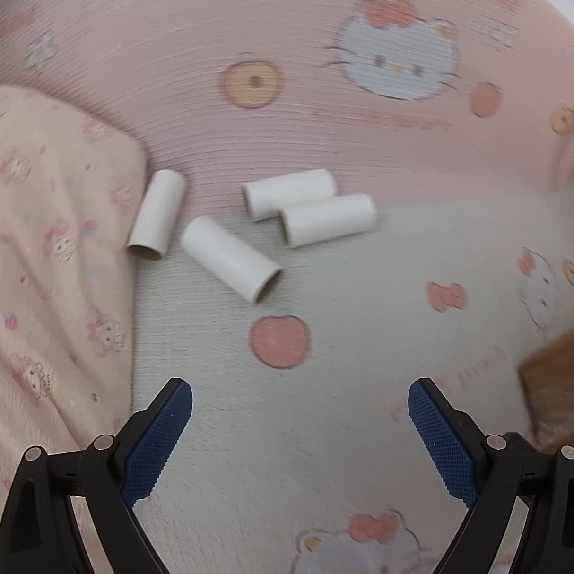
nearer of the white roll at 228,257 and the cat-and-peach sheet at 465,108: the white roll
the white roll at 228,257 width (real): 4.3 centimeters
